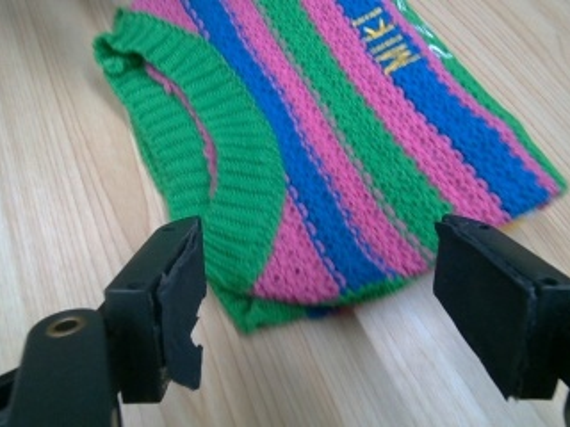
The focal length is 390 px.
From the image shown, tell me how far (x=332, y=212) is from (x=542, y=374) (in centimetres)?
7.6

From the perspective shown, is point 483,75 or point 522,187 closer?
point 522,187

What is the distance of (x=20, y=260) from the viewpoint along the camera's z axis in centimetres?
12.9

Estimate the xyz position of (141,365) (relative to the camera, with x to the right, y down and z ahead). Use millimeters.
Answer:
(-25, 26, 67)

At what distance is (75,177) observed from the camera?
0.470ft

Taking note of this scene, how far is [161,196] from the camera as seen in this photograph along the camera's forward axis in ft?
0.47

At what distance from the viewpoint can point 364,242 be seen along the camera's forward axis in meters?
0.13

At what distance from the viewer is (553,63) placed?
19.8 centimetres

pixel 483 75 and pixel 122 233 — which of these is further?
pixel 483 75

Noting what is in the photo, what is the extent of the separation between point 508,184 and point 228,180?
9.6 centimetres

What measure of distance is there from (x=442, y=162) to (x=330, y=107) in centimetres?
4.6

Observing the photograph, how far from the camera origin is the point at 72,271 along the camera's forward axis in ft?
0.42

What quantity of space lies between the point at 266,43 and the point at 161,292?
125mm

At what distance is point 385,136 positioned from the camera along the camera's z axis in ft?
0.46

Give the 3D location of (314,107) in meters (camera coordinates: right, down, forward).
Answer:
(0.011, -0.040, 0.147)

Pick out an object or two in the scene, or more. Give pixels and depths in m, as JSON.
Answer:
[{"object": "garment", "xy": [339, 150], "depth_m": 0.141}]

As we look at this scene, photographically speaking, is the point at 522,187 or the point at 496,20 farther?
the point at 496,20

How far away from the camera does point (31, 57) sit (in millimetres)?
164
